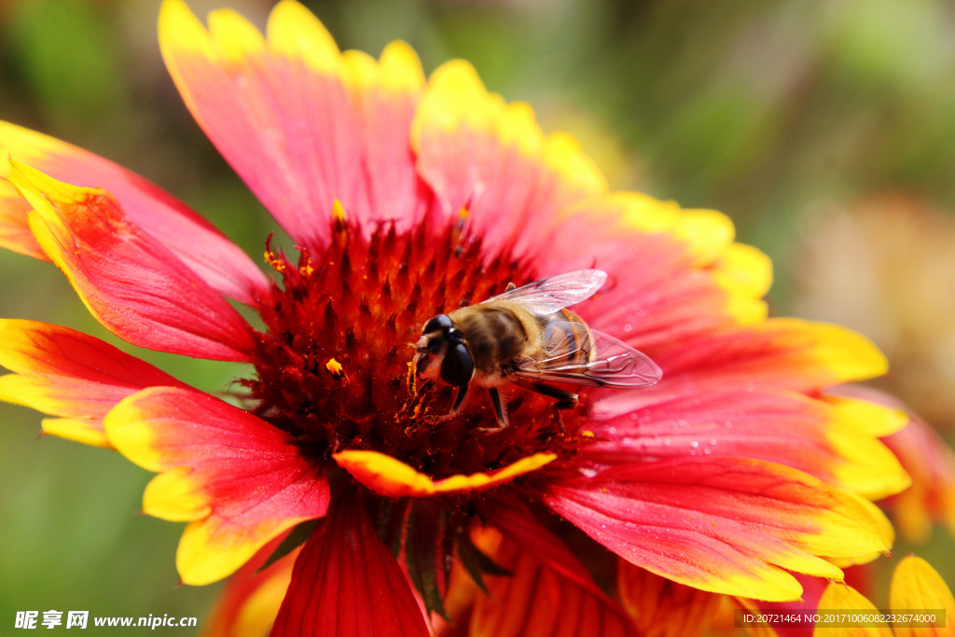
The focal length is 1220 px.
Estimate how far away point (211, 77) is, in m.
0.086
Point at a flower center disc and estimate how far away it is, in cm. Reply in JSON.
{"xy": [373, 351], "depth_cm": 7.3}
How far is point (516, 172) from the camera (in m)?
0.098
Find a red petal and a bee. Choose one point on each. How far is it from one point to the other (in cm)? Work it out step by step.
Red petal: pixel (721, 523), depth ≈ 6.9 cm
Bee: pixel (529, 346), depth ≈ 7.4 cm
Offset in the image plane ≈ 1.5 cm
Depth offset = 7.4 - 6.9 = 0.5 cm
Distance = √(offset in the image plane² + depth offset²) = √(1.5² + 0.5²) = 1.6 cm
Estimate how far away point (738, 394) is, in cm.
8.3
